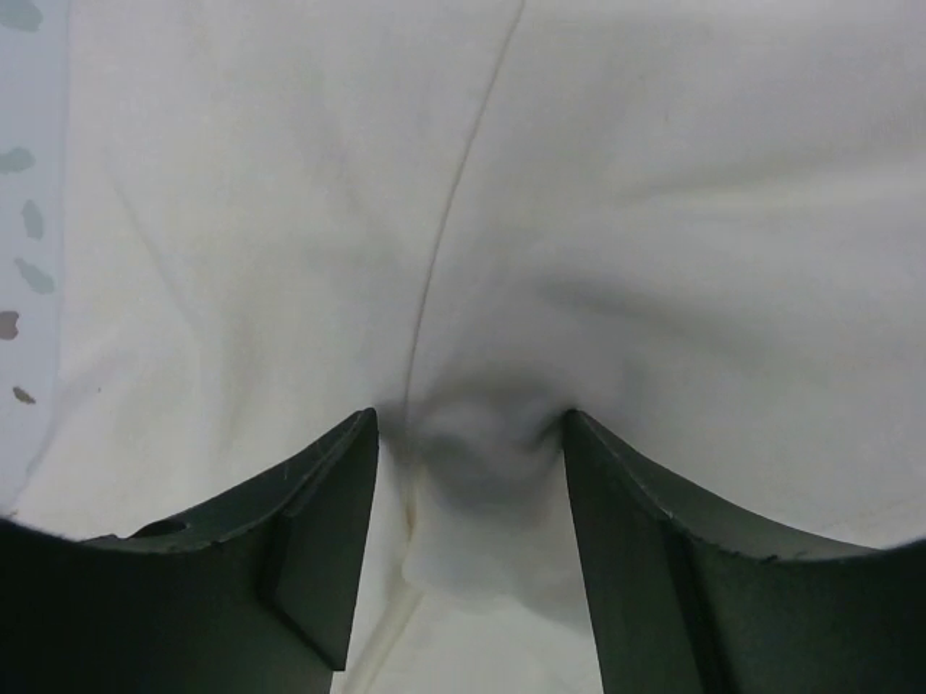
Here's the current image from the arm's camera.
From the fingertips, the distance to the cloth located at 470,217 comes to 5.3 cm.
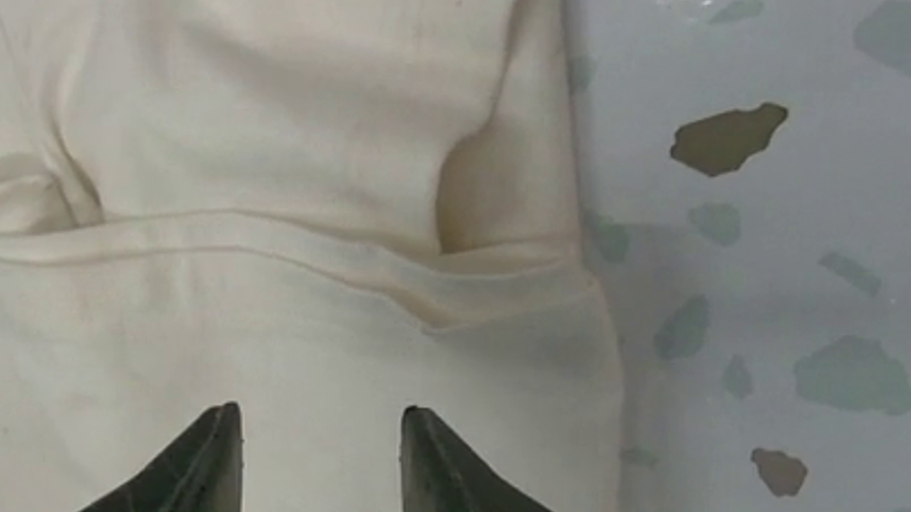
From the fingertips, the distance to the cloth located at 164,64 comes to 9.9 cm.
